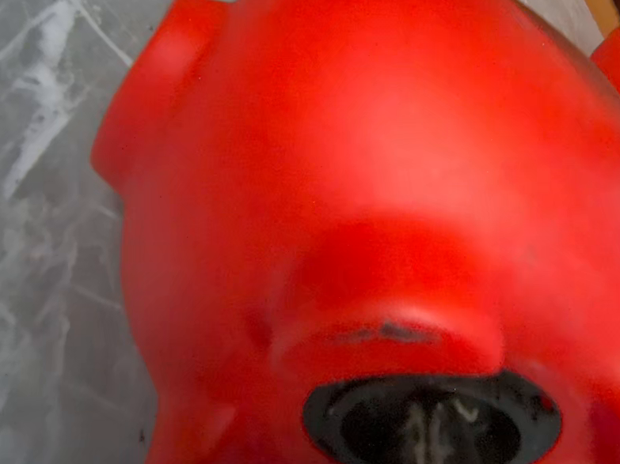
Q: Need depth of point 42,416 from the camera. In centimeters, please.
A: Roughly 12.3 centimeters from the viewpoint.
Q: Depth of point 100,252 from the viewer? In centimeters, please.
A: Close to 13.6 centimeters.
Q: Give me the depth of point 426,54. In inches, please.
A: Depth: 3.1 inches.
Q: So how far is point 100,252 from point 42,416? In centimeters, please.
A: Roughly 3.1 centimeters in a straight line.
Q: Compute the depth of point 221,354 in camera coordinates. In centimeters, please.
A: Roughly 9.1 centimeters from the viewpoint.
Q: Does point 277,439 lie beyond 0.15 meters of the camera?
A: No.
